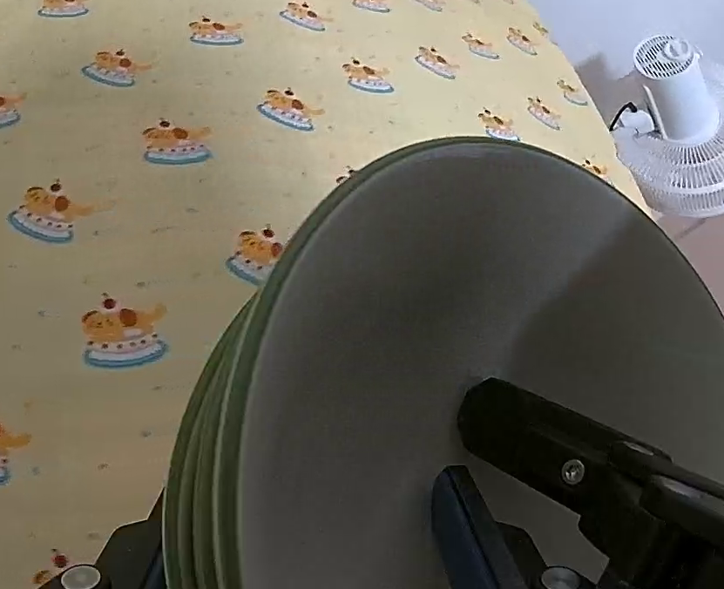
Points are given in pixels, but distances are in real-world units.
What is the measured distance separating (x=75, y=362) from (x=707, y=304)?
0.23 metres

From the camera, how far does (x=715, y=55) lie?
2.604 ft

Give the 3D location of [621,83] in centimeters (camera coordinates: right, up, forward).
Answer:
(47.9, 39.2, 84.8)

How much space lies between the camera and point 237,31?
1.135ft

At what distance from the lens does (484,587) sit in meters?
0.08

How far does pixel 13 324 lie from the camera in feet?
0.66

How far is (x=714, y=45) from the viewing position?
76.9 centimetres

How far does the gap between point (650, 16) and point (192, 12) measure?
0.74 meters

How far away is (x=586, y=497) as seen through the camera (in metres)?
0.09

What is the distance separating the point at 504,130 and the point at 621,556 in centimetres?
40.1

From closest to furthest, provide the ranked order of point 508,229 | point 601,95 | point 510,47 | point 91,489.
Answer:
point 508,229
point 91,489
point 510,47
point 601,95

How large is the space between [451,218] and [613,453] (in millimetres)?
52

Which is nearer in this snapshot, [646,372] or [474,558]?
[474,558]

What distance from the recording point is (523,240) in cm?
10.8

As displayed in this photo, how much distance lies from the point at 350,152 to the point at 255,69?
3.51 inches

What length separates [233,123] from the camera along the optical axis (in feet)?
0.99

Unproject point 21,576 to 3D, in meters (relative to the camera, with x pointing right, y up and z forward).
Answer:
(-0.133, -0.109, 0.158)

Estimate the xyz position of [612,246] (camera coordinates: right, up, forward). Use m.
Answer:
(0.055, 0.011, 0.109)

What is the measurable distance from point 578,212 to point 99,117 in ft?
0.88

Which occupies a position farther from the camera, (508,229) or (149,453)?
(149,453)

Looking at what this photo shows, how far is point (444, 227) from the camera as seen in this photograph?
9.9 centimetres

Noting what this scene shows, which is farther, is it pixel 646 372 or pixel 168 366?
pixel 168 366

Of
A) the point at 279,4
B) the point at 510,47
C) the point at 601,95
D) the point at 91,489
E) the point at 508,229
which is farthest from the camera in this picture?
the point at 601,95
